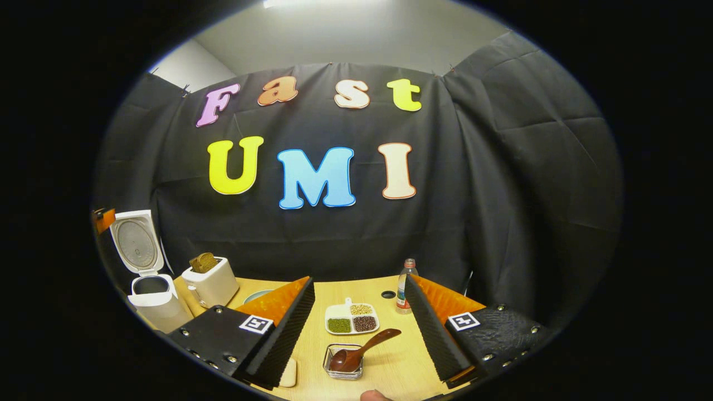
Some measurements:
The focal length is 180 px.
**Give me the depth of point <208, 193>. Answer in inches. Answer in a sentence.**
Along the camera's viewing axis, point <208, 193> is 27 in out.

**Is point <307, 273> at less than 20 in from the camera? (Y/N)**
N.

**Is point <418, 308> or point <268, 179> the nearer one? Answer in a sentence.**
From the camera's viewpoint, the closer of point <418, 308> and point <268, 179> is point <418, 308>.

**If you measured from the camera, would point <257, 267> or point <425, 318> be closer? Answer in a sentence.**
Checking point <257, 267> against point <425, 318>, the one with less depth is point <425, 318>.

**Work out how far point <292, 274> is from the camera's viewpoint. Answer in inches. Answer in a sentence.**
The camera is separated from point <292, 274> by 31 in.

